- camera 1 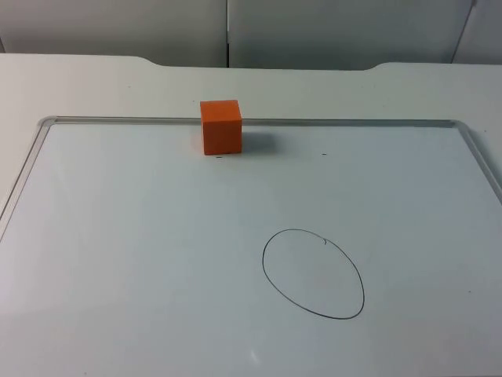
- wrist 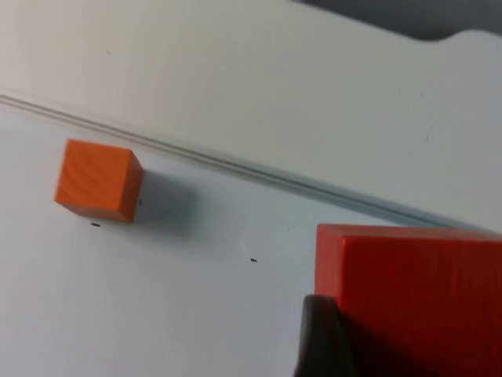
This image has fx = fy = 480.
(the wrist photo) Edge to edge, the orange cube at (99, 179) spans seven centimetres.
